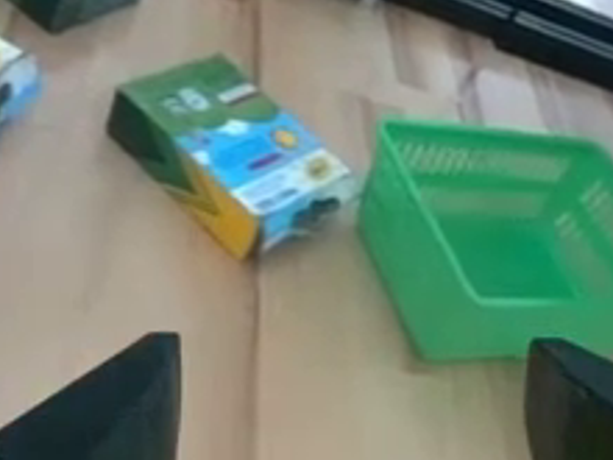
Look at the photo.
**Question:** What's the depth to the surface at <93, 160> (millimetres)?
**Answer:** 414

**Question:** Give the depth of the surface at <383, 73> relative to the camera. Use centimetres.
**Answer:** 57.5

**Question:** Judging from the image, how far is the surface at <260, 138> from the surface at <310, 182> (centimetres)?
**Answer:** 3.4

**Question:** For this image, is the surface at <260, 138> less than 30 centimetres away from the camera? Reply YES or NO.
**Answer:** NO

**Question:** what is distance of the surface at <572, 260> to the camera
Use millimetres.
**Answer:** 494

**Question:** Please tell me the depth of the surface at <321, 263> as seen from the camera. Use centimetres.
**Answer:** 42.8

